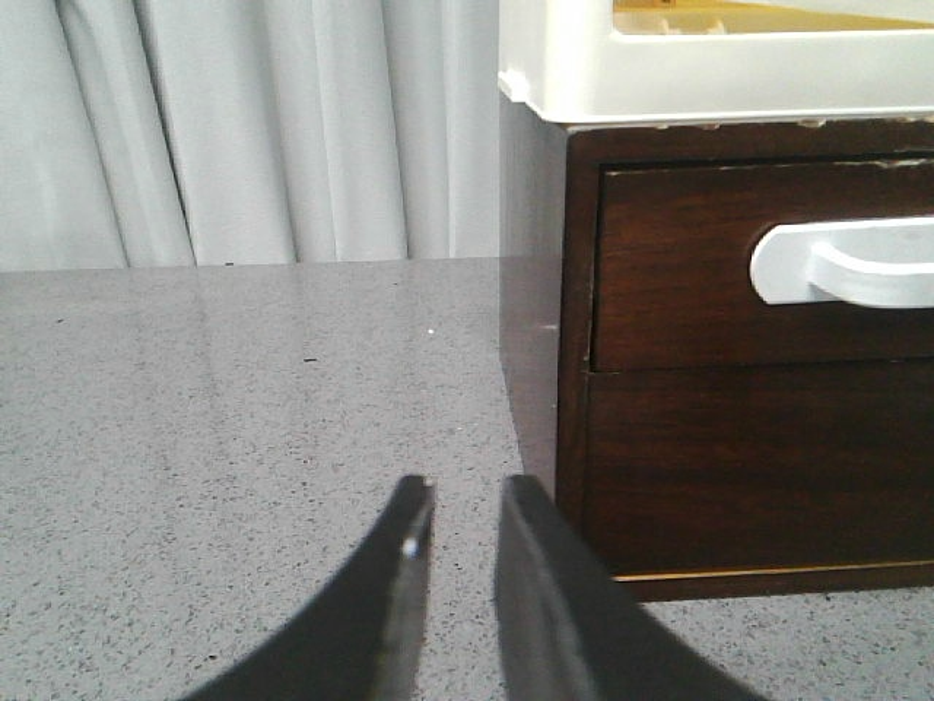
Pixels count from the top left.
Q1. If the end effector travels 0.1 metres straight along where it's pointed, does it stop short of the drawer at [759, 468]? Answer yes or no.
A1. yes

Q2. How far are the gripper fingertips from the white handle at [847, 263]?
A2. 19.1 centimetres

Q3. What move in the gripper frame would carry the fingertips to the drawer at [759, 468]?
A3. right 12.3 centimetres, down 8.9 centimetres, forward 15.9 centimetres

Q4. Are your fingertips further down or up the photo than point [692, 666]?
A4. up

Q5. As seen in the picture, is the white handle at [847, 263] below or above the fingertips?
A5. above

